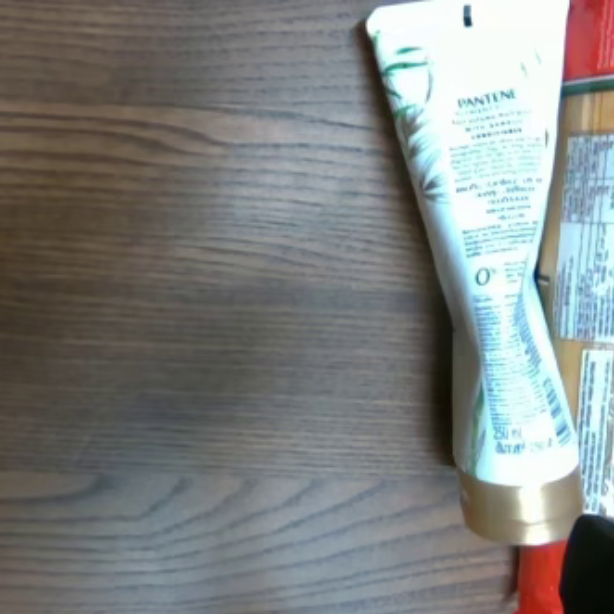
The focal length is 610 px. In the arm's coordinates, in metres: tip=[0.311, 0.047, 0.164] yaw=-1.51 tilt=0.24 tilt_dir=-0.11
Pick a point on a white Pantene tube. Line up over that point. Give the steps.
White Pantene tube: pixel (470, 54)
Spot straight below the gripper: (217, 327)
Gap right in the image ≈ 0.092 m
Gap up in the image ≈ 0.108 m
Image right, in the arm's axes = (cos(yaw), sin(yaw)) = (cos(-1.51), sin(-1.51)) = (0.061, -0.998)
Image up, in the arm's axes = (-sin(yaw), cos(yaw)) = (0.998, 0.061)
Move = gap right · image right + gap up · image up = 0.092 · (0.061, -0.998) + 0.108 · (0.998, 0.061) = (0.113, -0.085) m
Goal = tip + move = (0.311, 0.047) + (0.113, -0.085) = (0.424, -0.038) m
Distance to move = √(0.113² + (-0.085)²) = 0.141 m
Lined up to begin with (within 0.02 m)? 0.141 ≥ 0.02, so no
